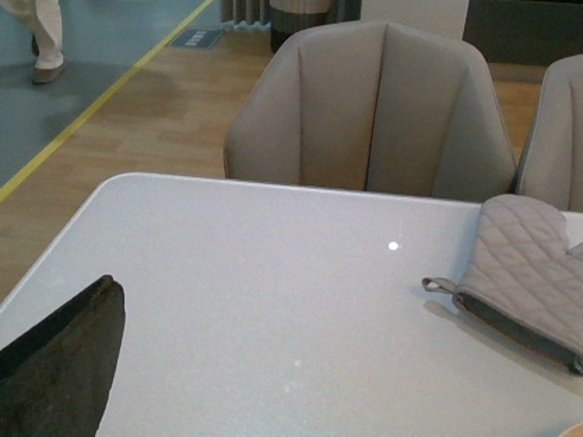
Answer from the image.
Q1. Range to the spot at pixel x=526, y=182? Measure in inches. Format: JSON
A1. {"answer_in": 32.1}

Q2. How far is the spot at pixel x=399, y=176 from me, looking through this camera? Measure in inches. Format: JSON
A2. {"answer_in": 36.8}

Q3. Is the spot at pixel x=97, y=211 more distant from the camera than 20 in? Format: JSON
A3. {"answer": true}

Q4. Distance of the spot at pixel x=530, y=330 from the lens? Measure in inches. Format: JSON
A4. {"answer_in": 21.2}

Q5. How far is the spot at pixel x=243, y=218 to the spot at pixel x=576, y=172? Measure in inches. Format: JSON
A5. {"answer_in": 20.9}

